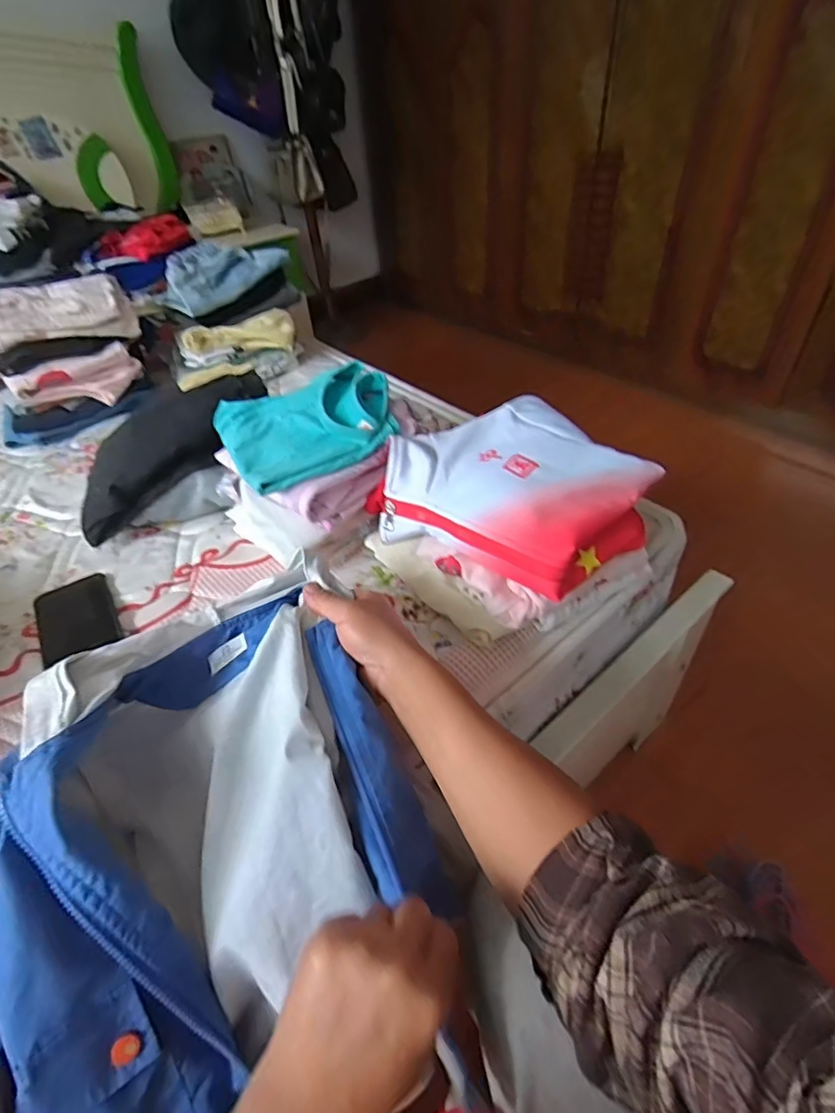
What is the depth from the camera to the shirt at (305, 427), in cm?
63.9
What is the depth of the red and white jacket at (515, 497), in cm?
58.2
